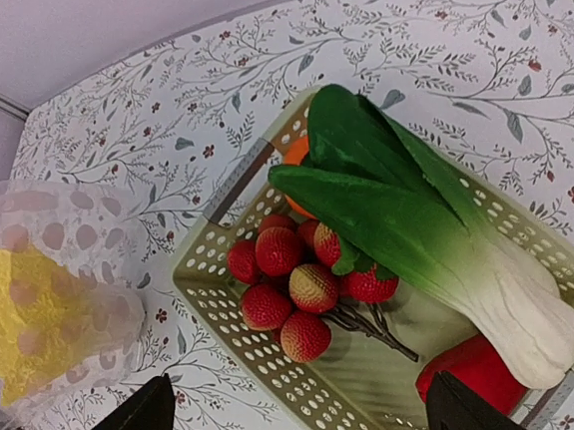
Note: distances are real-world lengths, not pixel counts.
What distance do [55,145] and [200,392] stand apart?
0.544 m

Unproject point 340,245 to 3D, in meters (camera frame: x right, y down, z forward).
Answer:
(0.036, 0.021, 0.227)

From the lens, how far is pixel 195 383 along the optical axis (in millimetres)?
326

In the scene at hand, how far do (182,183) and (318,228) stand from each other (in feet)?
0.699

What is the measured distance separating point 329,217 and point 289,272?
90mm

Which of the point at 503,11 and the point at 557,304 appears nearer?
the point at 557,304

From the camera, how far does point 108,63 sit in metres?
0.569

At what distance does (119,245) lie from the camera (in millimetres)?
344

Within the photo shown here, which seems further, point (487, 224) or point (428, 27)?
point (428, 27)

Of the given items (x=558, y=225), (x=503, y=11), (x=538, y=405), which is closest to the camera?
(x=538, y=405)

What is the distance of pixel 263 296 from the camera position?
0.249 metres

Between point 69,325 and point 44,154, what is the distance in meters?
0.508

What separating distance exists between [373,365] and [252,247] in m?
0.147

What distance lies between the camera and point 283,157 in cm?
27.9

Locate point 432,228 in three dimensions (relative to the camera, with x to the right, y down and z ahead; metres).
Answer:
(0.075, 0.007, 0.165)

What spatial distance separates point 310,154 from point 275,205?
0.120 metres

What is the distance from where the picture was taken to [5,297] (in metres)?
0.185

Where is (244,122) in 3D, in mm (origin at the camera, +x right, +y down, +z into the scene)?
(-50, -108, 387)

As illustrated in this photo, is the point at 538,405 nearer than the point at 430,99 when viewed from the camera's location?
Yes

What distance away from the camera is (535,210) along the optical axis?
25.0cm

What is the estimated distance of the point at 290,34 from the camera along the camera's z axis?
40.2cm

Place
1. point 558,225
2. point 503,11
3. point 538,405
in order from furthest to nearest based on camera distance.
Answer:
point 503,11, point 558,225, point 538,405

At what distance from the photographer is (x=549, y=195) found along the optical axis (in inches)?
9.76
